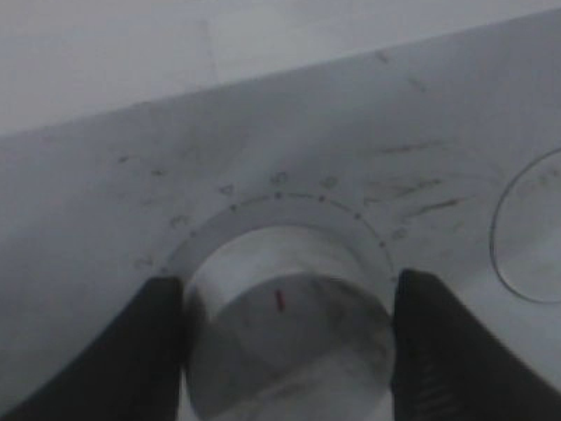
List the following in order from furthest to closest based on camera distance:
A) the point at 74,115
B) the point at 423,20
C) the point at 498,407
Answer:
1. the point at 423,20
2. the point at 74,115
3. the point at 498,407

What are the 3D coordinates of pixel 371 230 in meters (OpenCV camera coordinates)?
(0.018, 0.004, 0.135)

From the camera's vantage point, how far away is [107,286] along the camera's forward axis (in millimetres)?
126

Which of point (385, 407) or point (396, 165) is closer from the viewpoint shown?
point (396, 165)

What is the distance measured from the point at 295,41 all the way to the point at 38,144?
0.05 metres

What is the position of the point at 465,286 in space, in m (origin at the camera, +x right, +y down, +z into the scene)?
(0.038, 0.015, 0.146)

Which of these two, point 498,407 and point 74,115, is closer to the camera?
point 498,407

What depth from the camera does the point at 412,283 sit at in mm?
113

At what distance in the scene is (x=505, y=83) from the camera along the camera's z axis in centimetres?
13.1

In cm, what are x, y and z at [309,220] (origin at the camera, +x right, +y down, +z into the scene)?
(0.5, 0.2, 13.1)

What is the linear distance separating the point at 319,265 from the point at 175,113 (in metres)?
0.04

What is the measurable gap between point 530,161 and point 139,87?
78 mm

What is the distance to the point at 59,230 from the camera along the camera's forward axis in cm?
12.0

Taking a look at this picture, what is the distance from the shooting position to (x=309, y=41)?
134 mm

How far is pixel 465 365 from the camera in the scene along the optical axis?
8.9 cm

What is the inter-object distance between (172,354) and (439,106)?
0.213 feet

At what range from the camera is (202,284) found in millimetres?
121

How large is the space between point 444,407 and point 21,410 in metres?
0.05

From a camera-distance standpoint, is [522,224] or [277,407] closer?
[277,407]

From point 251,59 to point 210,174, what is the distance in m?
0.02

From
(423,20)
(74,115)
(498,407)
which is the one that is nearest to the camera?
(498,407)

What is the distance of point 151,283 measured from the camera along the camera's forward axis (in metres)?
0.11

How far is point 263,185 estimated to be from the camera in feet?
0.41
